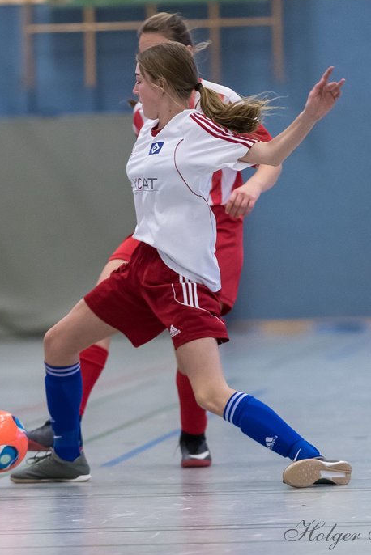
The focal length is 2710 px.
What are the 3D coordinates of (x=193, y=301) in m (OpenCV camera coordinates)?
(0.02, 0.07, 7.65)

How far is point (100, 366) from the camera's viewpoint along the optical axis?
9320 millimetres

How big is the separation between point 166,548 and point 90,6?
63.8ft

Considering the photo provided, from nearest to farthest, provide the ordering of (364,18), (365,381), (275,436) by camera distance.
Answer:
1. (275,436)
2. (365,381)
3. (364,18)

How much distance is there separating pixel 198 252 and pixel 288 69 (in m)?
18.2

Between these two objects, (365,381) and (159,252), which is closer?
(159,252)

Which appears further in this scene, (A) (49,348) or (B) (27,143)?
(B) (27,143)

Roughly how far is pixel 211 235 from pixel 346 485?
2.67ft

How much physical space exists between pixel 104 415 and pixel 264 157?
201 inches

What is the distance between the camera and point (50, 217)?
25.7 m

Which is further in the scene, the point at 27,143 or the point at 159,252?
the point at 27,143

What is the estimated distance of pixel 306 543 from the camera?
20.2ft

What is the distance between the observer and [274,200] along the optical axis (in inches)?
1016

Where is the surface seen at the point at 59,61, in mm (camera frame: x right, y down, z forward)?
(-1208, -2079, 25978)

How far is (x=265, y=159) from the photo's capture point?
24.6 feet

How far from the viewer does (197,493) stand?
7759 millimetres

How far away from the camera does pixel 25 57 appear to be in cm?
2588

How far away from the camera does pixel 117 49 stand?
84.9ft

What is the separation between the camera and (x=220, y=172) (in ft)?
29.3

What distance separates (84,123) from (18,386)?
10091 mm

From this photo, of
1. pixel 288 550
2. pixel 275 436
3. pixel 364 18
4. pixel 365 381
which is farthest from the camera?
pixel 364 18

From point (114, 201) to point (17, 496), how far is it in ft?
57.5

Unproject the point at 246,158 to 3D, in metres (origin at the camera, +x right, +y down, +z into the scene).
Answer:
(0.17, -0.33, 7.59)
